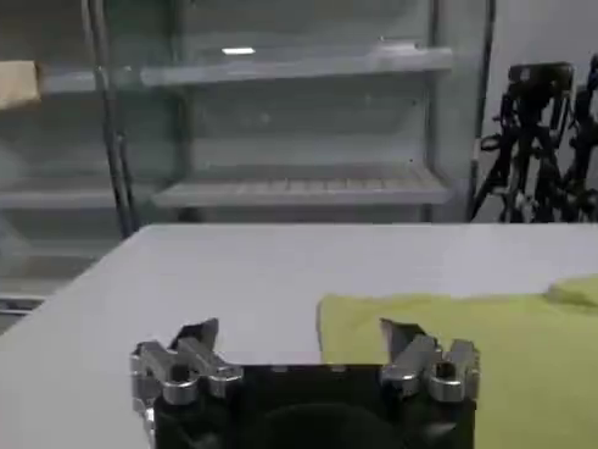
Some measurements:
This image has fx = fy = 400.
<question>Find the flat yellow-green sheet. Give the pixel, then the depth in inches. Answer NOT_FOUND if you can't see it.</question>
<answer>(520, 348), 15 inches</answer>
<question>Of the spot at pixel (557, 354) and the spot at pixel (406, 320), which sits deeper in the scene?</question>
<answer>the spot at pixel (406, 320)</answer>
